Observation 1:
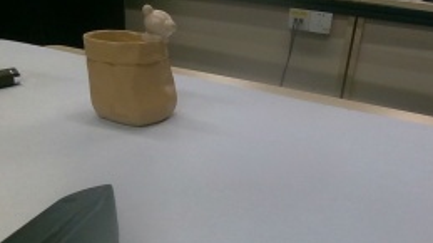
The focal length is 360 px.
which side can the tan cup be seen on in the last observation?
left
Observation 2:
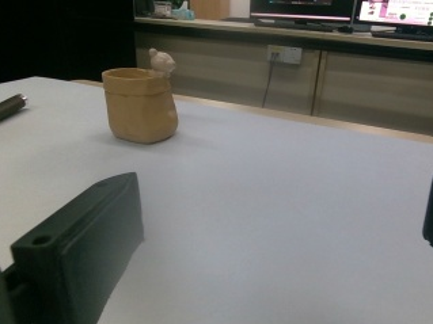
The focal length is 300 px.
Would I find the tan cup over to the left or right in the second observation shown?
left
